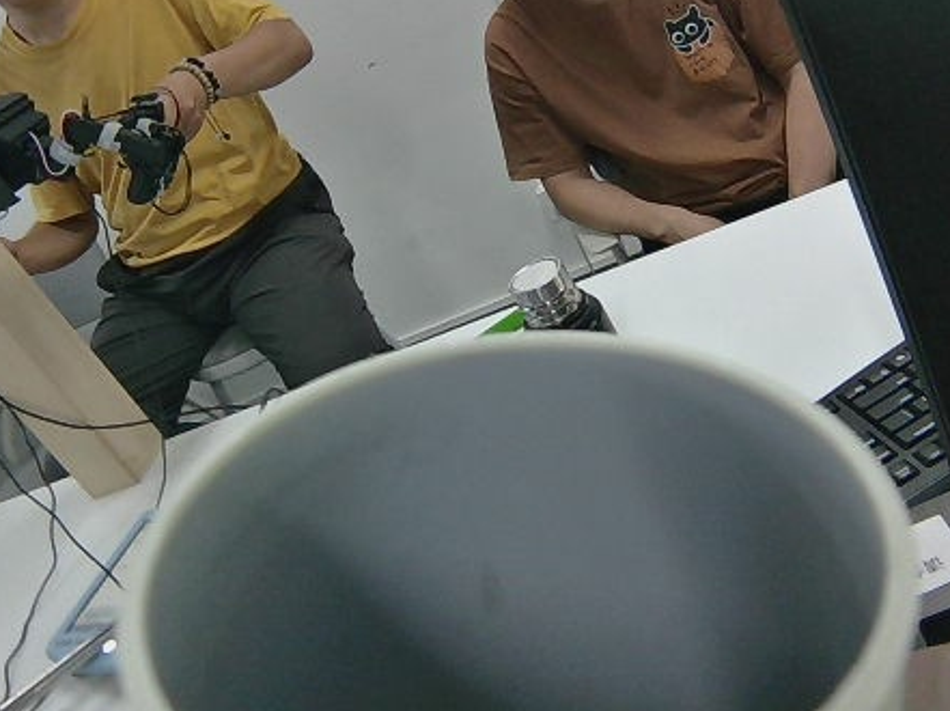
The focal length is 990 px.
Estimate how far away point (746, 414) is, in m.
0.13
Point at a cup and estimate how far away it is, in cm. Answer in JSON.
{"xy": [535, 554], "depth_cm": 15.2}
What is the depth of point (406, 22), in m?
2.30
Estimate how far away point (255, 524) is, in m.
0.13
